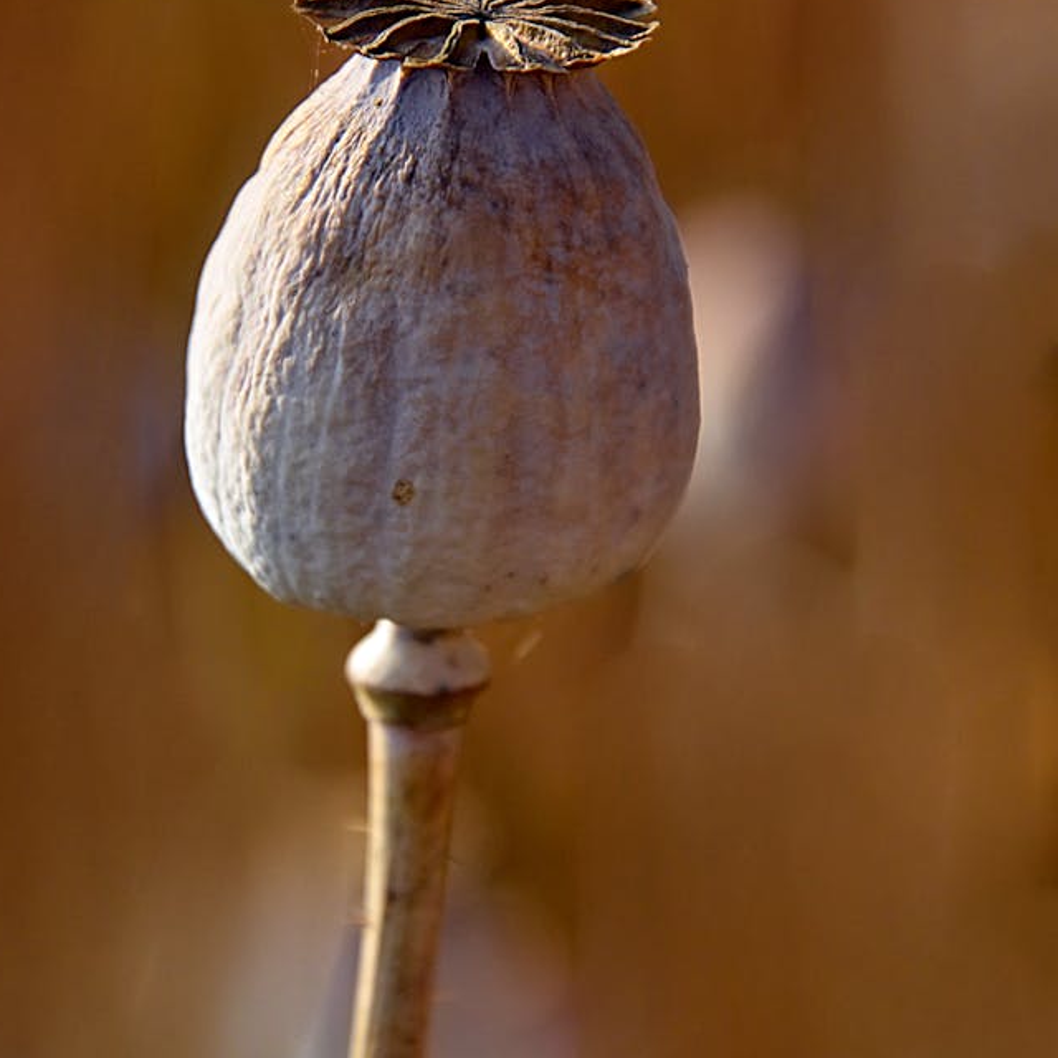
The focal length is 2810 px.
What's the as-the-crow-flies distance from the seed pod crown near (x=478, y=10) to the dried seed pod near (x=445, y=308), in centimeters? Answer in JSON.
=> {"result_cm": 2.3}
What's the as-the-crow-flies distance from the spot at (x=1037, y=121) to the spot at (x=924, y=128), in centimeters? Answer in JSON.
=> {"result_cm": 1.1}
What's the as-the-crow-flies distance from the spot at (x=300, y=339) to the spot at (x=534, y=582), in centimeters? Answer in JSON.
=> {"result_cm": 2.4}
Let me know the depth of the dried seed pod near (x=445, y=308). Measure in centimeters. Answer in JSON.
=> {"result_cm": 19.1}
